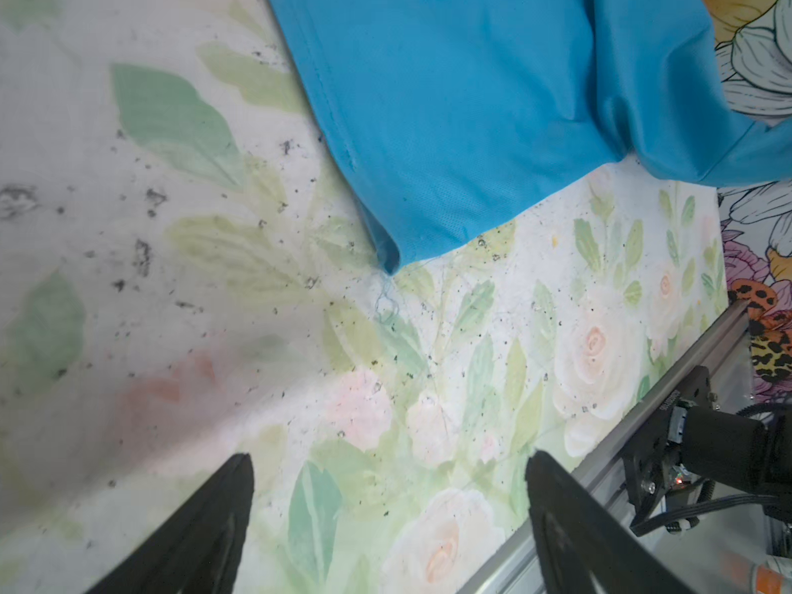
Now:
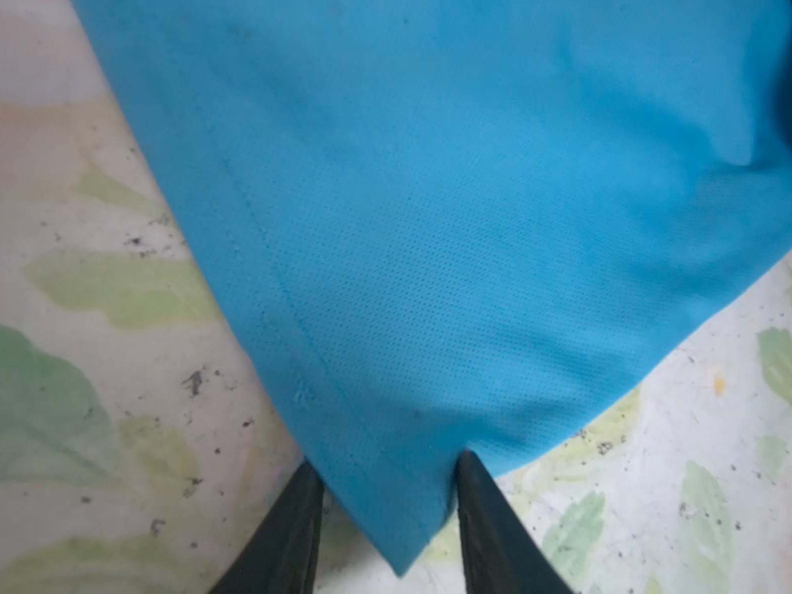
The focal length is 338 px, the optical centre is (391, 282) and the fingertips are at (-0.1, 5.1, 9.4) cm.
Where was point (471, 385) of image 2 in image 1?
[431, 192]
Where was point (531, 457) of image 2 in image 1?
[459, 243]
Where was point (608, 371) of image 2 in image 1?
[499, 205]
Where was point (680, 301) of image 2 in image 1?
[536, 178]
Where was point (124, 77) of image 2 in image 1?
out of view
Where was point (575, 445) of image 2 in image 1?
[480, 251]
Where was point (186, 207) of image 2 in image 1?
[293, 43]
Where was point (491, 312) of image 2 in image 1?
[443, 158]
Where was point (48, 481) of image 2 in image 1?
[204, 178]
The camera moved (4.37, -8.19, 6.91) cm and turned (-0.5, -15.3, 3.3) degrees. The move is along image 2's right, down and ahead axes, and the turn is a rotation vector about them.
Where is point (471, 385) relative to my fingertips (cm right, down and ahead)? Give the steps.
In image 1: (431, 192)
Lens distortion: small, but non-square pixels can throw off triangulation
Depth by eye: about 10.7 cm
Right of the camera: about 2.5 cm
Down from the camera: about 3.1 cm
Offset = (right, down, depth) - fingertips = (2.5, 3.1, 10.7) - (-0.1, 5.1, 9.4) = (2.6, -2.0, 1.3) cm
Would the fingertips close on that exact spot? no
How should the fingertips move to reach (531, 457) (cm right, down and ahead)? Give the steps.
In image 1: (459, 243)
Lens distortion: small
Corrected for the turn = (459, 243) rotated by (0.5, 15.3, -3.3) degrees = (558, 229)
Disparity in y = 229 - 457 = -228 px
Pixels from centre = 229 - 282 = -53 px
Depth = (focal length * move down - pixels from centre * move ahead) / disparity = (338 * (-8.19) - (-53) * 6.91) / (-228) = (-2768.22 - (-366.23)) / (-228) = -2401.99 / (-228) = 10.5 cm
Right of the camera: about 4.4 cm
Down from the camera: about 5.1 cm
Offset = (right, down, depth) - fingertips = (4.4, 5.1, 10.5) - (-0.1, 5.1, 9.4) = (4.5, 0.0, 1.1) cm
Would the fingertips close on that exact spot? maybe
